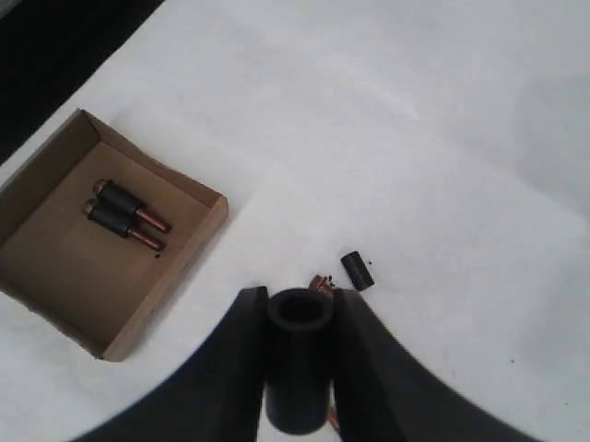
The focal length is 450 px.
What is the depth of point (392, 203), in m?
0.445
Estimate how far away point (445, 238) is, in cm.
43.8
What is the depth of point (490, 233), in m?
0.445
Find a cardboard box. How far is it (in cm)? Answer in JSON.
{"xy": [93, 281], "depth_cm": 37.7}
